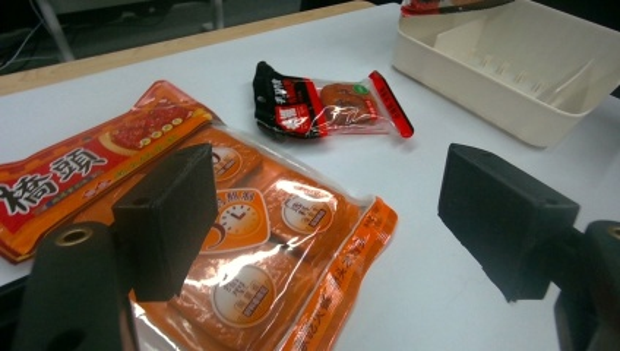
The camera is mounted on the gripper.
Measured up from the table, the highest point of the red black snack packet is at 2 cm.
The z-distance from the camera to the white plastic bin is 41 cm.
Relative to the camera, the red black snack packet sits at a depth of 32 cm.
